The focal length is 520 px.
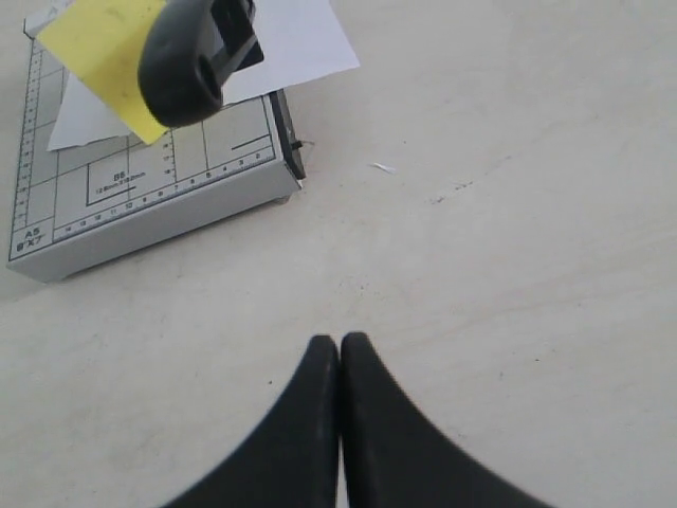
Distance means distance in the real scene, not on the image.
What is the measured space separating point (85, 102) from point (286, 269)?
190mm

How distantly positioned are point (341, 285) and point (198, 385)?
0.09 m

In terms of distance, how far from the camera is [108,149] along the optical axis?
33.0 centimetres

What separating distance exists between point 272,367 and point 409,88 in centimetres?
18.9

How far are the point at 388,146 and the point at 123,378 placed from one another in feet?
0.67

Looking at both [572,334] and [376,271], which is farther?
[376,271]

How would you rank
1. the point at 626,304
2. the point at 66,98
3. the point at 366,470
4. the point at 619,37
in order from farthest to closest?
1. the point at 66,98
2. the point at 619,37
3. the point at 626,304
4. the point at 366,470

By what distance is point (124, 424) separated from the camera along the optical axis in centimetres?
28.3

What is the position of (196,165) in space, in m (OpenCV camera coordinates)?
(-0.081, -0.038, 0.301)

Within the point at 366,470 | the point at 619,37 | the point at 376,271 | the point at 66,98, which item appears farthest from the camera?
the point at 66,98

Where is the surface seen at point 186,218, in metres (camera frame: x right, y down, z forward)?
(-0.089, -0.007, 0.310)

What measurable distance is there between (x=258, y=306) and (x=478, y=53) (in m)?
0.20

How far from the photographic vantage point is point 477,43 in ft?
1.08

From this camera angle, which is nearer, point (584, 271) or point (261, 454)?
point (261, 454)

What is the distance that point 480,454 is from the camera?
227 mm

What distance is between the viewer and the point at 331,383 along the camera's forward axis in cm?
9.3

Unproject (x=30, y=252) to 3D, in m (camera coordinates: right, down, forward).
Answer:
(-0.179, 0.012, 0.308)

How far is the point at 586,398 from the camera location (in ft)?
0.74

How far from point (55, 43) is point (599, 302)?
30.7 centimetres

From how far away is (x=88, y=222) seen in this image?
1.000ft

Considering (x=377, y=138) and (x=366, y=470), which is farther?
(x=377, y=138)

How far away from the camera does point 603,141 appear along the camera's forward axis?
0.28m

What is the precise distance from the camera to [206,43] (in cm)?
14.9
